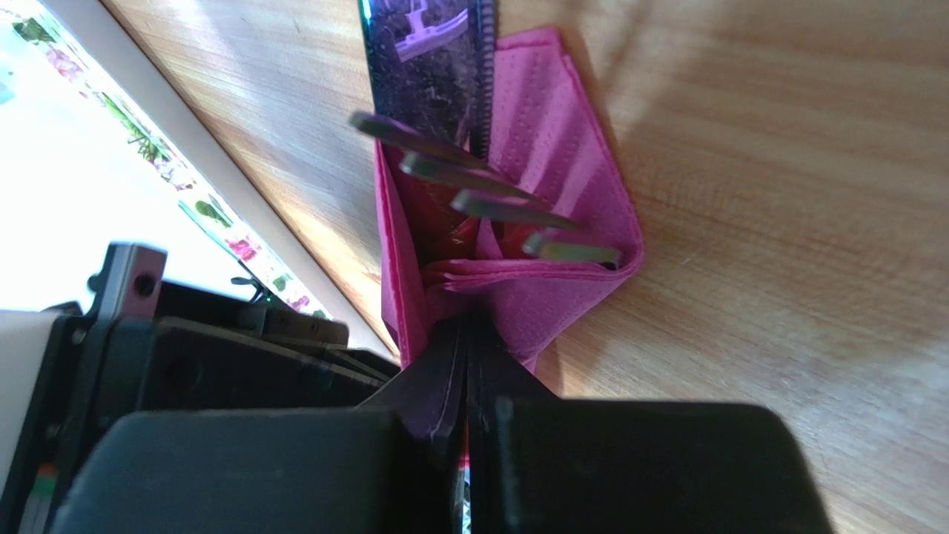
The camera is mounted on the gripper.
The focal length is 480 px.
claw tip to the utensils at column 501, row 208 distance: 7.6 centimetres
